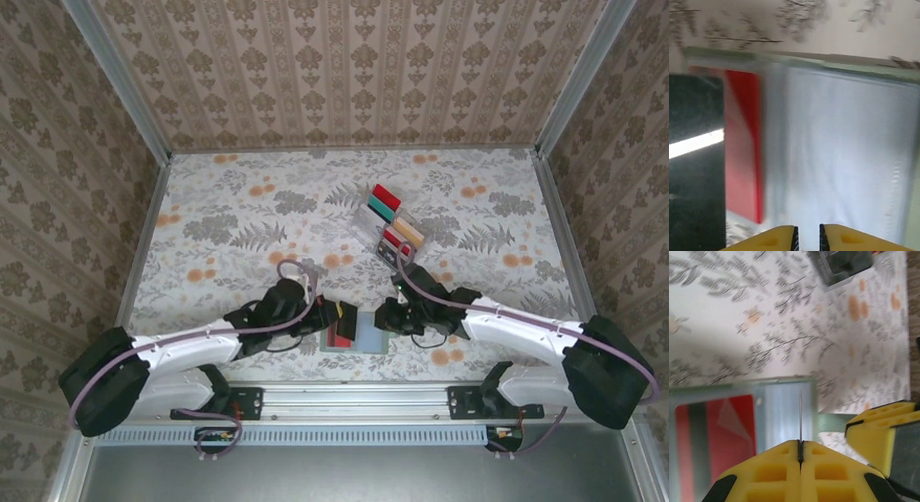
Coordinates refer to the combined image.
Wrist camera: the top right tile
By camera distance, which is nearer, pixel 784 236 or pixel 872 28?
pixel 784 236

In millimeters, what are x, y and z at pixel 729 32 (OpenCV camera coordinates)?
(-36, -51, 170)

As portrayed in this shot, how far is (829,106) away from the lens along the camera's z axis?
0.460 ft

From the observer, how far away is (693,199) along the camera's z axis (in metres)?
0.13

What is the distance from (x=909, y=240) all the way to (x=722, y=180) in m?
0.08

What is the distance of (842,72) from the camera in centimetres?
13.2

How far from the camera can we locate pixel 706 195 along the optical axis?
128 mm

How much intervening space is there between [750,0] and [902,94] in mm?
90

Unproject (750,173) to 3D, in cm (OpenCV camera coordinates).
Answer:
(-2.4, 2.6, 17.2)

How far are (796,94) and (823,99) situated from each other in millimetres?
15

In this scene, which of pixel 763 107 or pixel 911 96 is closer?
pixel 911 96

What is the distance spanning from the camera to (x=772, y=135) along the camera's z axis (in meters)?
0.16

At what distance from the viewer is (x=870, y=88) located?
12.6 centimetres

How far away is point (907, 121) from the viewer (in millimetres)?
120

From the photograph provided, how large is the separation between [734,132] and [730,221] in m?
0.08

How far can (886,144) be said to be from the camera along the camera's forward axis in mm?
127

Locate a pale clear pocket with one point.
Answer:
(843,153)

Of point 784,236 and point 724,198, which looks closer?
point 784,236
